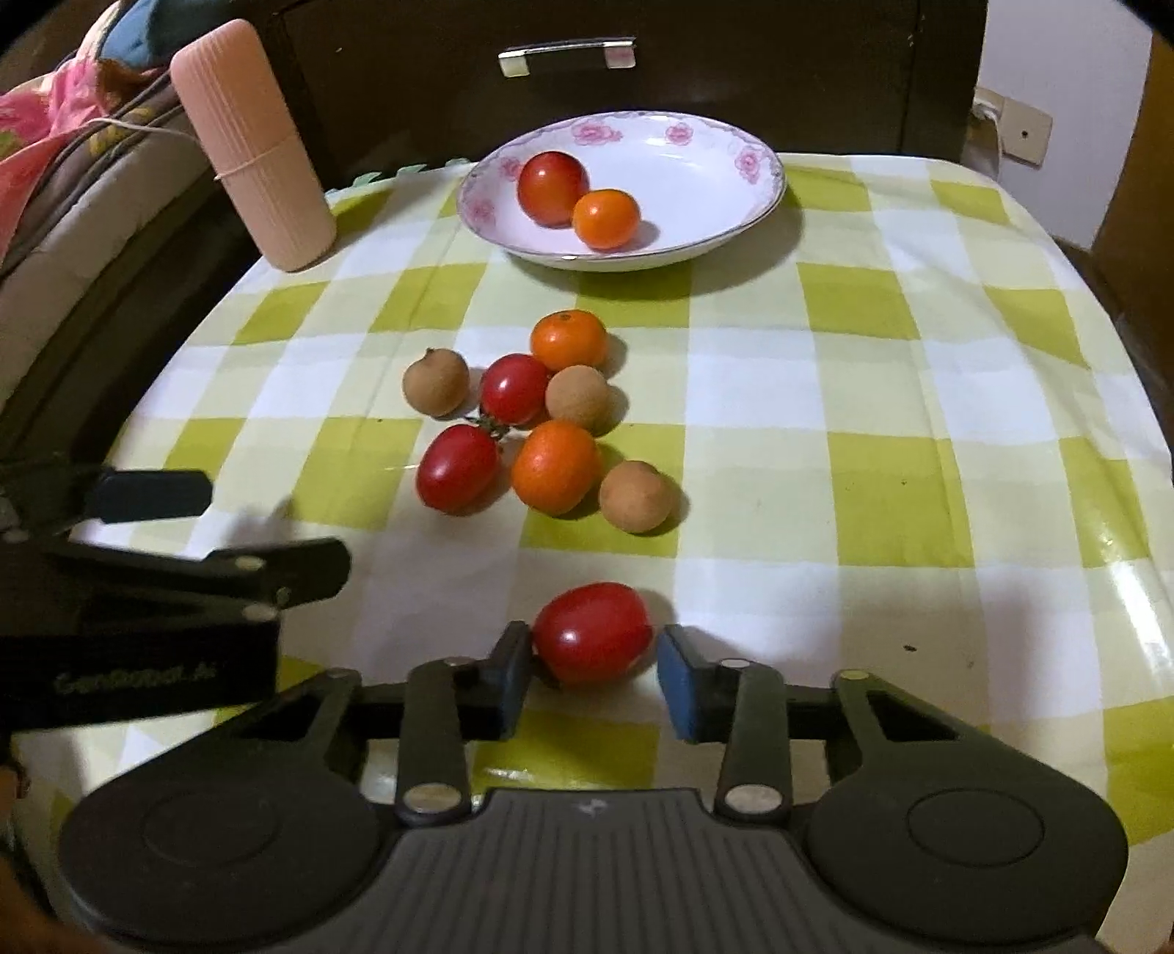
Suppose you trimmed away the left half of the picture. Would most of the tall pink ribbed container at (246,133) remain?
(A) no (B) yes
Answer: A
When the tall pink ribbed container at (246,133) is dragged toward the photo's centre, which side of it trails, right or left?
(A) left (B) right
Answer: A
